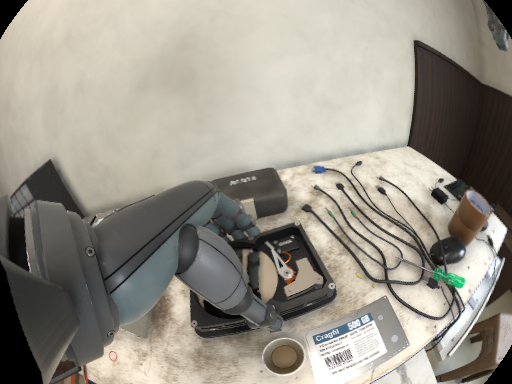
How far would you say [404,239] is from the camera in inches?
10.56

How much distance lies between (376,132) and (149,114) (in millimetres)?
762

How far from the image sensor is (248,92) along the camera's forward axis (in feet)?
1.400

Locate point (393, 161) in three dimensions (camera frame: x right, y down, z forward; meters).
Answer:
(0.484, -0.107, 0.498)

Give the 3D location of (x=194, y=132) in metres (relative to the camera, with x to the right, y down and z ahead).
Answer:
(-0.172, -0.167, 0.465)

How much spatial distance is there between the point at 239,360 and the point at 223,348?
30mm

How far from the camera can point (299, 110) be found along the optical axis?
0.474 m

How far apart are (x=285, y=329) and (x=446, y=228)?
0.422 meters

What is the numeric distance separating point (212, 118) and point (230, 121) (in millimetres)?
51

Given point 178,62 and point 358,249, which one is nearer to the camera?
point 358,249

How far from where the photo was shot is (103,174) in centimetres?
46.9

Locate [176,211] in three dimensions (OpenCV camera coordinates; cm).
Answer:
(-4.0, 1.0, 8.4)

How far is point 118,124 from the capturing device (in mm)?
397

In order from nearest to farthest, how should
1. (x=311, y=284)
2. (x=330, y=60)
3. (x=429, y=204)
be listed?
(x=311, y=284) < (x=429, y=204) < (x=330, y=60)

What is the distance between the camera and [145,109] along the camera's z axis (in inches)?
15.62

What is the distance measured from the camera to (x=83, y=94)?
30.7 cm

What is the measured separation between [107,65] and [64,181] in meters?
0.505

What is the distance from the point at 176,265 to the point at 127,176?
0.586 metres

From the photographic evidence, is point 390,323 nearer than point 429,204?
Yes

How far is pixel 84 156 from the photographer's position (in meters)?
0.414

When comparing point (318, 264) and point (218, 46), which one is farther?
point (218, 46)

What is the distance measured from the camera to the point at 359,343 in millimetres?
154

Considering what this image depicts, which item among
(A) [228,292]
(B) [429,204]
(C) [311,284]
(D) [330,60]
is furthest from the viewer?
(D) [330,60]
